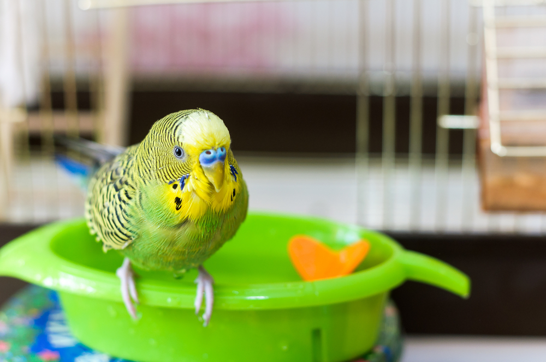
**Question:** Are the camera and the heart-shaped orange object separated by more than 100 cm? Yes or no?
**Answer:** no

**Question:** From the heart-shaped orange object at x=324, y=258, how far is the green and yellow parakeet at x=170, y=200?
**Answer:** 13.5 cm

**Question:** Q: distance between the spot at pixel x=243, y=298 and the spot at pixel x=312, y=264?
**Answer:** 8.3 cm

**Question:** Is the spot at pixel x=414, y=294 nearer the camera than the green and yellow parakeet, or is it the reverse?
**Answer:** the green and yellow parakeet

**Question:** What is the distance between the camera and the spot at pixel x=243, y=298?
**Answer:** 32.2 cm

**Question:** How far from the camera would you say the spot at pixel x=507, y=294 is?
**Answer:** 44.5 cm

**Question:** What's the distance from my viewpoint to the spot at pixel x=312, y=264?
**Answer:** 39.8 cm

